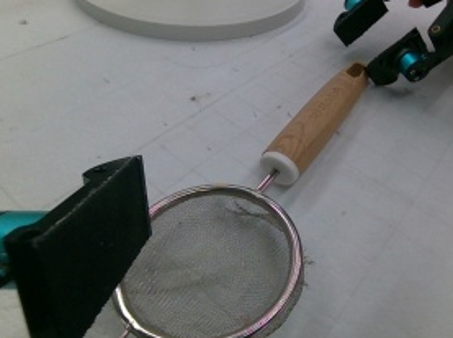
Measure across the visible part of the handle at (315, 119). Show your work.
True span ≈ 2.2 cm
Opposite edges: (303, 109), (333, 134)
Apparent span = √((333 - 303)² + (134 - 109)²) = 39 px
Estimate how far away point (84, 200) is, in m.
0.068
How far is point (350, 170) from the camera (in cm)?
19.3
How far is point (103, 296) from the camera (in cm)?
7.3
